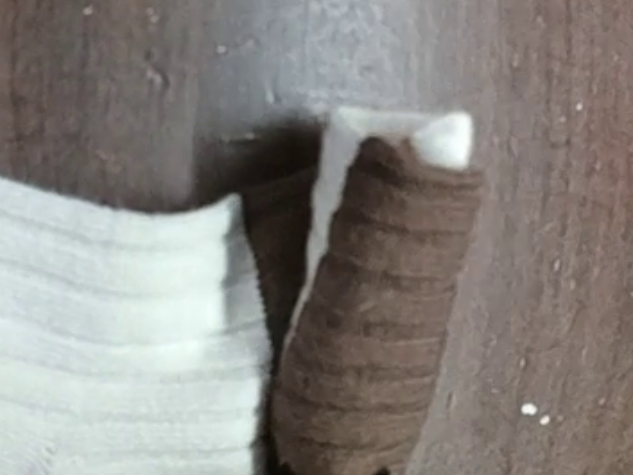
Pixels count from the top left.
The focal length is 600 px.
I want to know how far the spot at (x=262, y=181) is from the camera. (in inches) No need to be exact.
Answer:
Approx. 4 in.
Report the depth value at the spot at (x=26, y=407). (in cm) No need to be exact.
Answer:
Approx. 8 cm.
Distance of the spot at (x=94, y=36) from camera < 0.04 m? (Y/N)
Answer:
N.
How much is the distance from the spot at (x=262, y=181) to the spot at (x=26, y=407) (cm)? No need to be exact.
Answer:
Approx. 5 cm.
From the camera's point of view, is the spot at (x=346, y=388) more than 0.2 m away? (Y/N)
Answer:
N.
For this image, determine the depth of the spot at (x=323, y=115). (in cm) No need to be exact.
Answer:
Approx. 10 cm.
